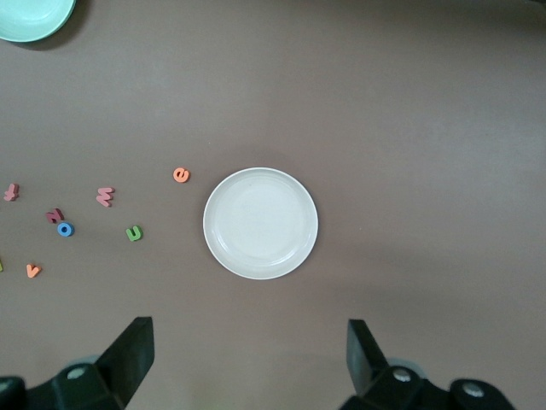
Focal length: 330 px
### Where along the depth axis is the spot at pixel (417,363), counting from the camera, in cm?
63.3

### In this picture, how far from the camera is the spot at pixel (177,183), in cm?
58.9

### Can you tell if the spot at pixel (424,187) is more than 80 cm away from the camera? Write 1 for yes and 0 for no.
0

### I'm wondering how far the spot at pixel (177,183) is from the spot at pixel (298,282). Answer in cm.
28.5

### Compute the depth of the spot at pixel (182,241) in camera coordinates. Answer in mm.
606

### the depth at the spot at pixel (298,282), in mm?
613

